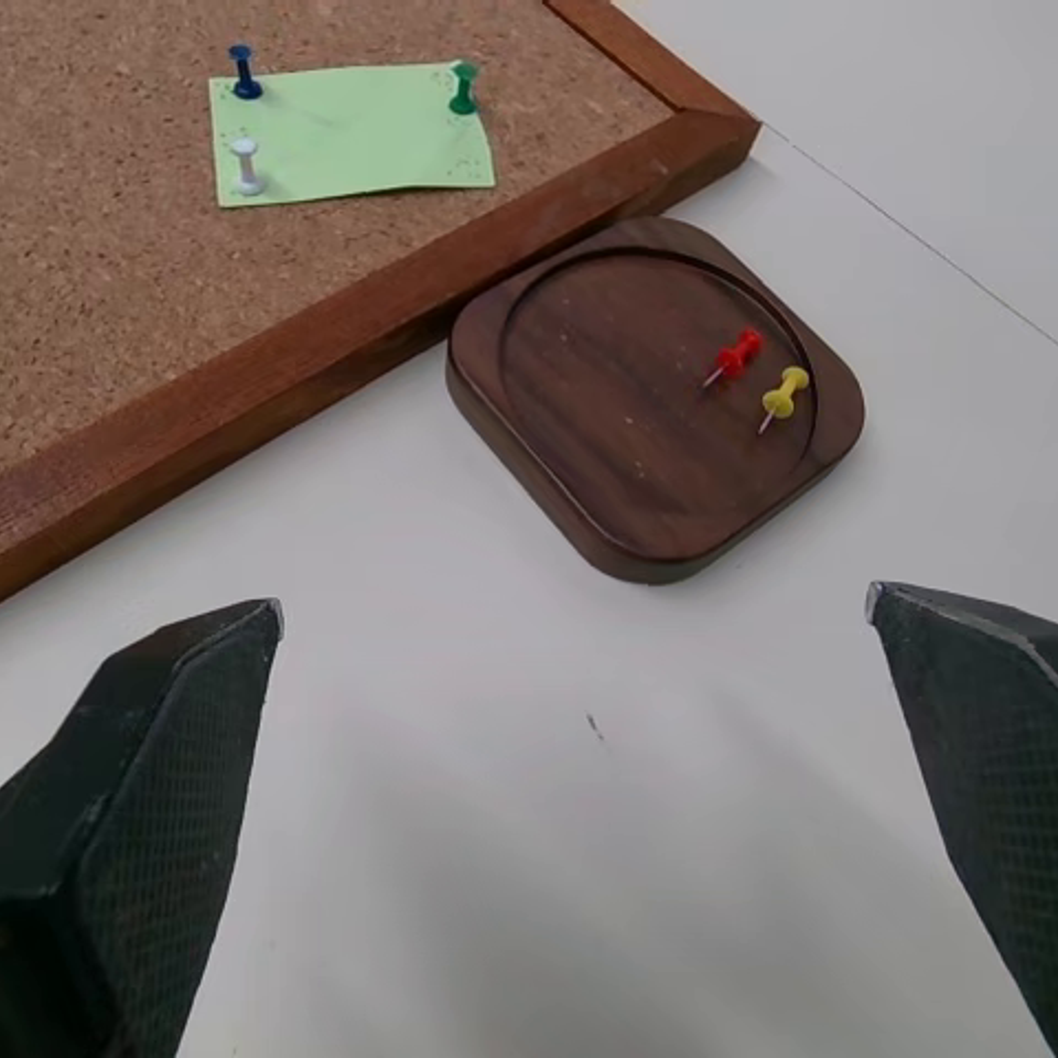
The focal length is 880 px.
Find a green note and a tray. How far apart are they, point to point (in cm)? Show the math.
Green note: at (353, 131), depth ≈ 23.6 cm
Tray: at (655, 395), depth ≈ 21.3 cm
Difference in the image plane ≈ 10.9 cm
Depth difference = 23.6 - 21.3 = 2.3 cm
Straight-line distance = sqrt(difference in the image plane^2 + depth difference^2) = sqrt(10.9^2 + 2.3^2) = 11.1 cm
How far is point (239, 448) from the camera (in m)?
0.20
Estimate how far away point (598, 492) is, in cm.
19.7
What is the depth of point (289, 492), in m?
0.20
